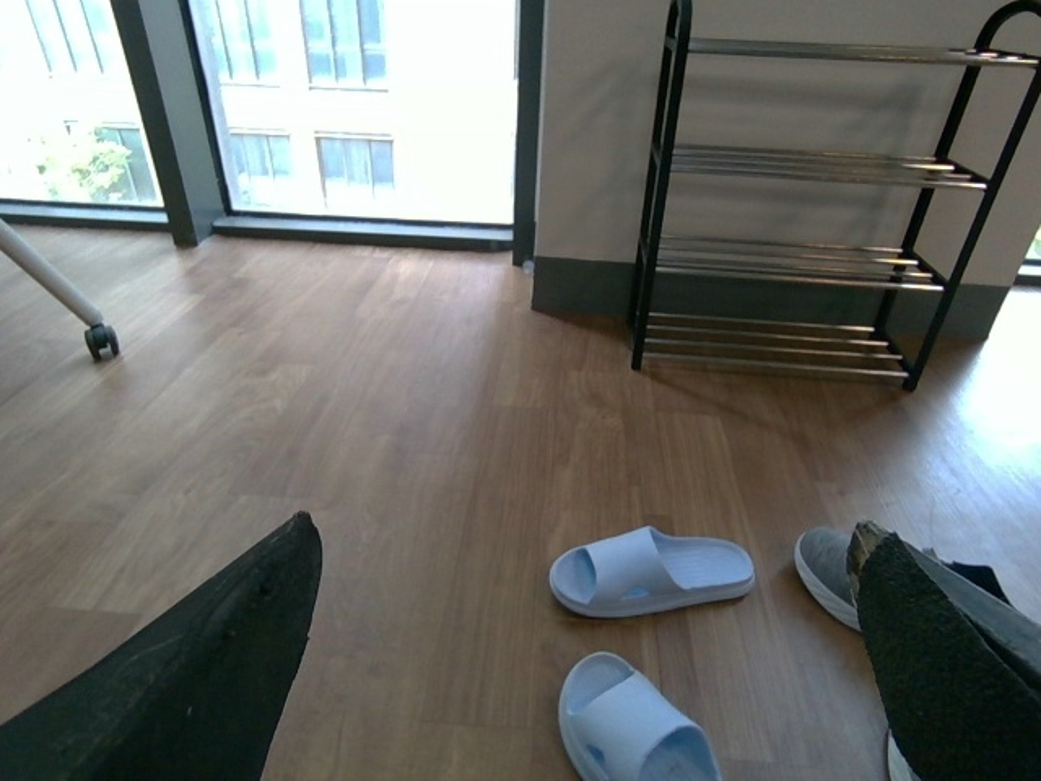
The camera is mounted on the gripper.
Input: To put the slipper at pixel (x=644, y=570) where the grey knit shoe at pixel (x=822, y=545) is, should it go right or left in the photo?
Output: right
Input: Suppose the fingers open to 4 centimetres. Is the slipper narrow enough to slip between them?
Output: no
